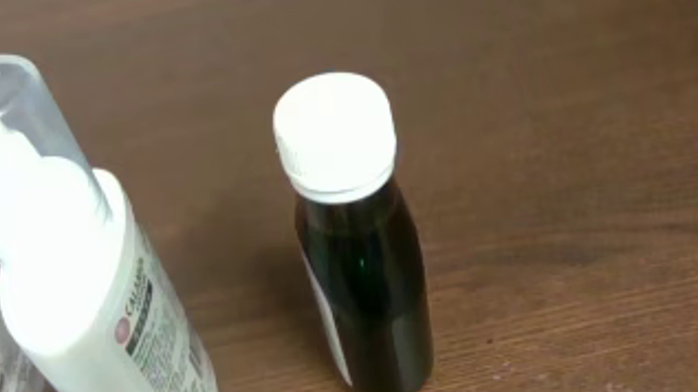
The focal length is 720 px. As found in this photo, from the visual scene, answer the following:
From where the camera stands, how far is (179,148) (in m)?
0.36

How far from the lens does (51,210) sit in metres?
0.17

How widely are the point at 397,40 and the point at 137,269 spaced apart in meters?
0.25

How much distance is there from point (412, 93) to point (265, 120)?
0.250 feet

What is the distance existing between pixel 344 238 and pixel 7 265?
83 millimetres

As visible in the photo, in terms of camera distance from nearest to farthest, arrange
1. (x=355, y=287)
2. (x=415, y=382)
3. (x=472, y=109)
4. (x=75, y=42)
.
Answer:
(x=355, y=287)
(x=415, y=382)
(x=472, y=109)
(x=75, y=42)

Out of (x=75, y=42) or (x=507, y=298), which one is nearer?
(x=507, y=298)

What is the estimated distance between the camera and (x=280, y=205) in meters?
0.32

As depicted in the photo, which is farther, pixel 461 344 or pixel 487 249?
pixel 487 249

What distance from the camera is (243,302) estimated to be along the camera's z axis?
0.939ft

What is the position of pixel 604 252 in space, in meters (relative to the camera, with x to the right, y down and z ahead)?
(0.100, 0.022, 0.276)

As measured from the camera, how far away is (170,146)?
1.198 feet

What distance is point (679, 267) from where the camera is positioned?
266 mm

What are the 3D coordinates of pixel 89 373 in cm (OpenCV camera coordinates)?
(-6.4, 4.4, 17.5)

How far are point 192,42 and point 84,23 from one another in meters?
0.09

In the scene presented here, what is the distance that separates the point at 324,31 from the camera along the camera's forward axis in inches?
16.48

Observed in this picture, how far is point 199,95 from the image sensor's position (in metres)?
0.39

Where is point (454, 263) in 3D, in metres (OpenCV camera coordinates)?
(0.042, 0.027, 0.284)

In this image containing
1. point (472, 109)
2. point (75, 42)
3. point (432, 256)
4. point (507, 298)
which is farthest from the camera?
point (75, 42)

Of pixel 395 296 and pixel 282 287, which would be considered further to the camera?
pixel 282 287

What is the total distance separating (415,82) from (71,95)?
0.20 meters

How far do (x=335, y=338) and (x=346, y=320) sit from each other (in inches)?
0.54

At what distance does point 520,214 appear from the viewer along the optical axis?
29.7 centimetres
